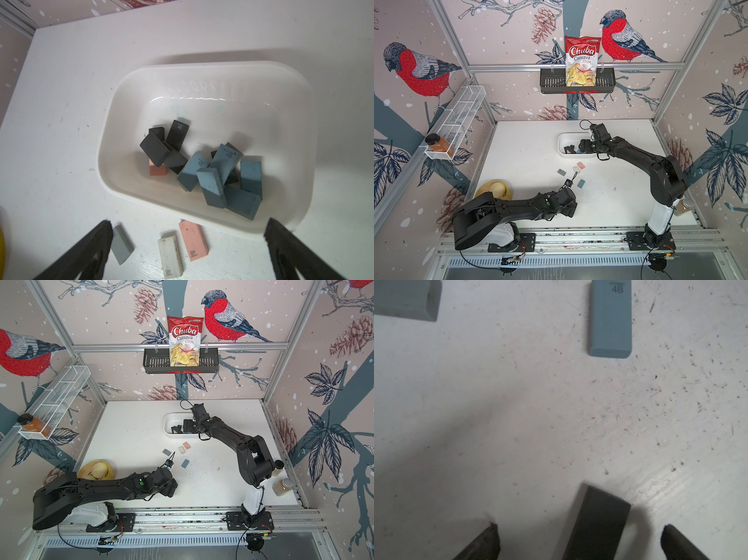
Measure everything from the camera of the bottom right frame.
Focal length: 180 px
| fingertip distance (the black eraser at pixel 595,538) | 0.9 centimeters |
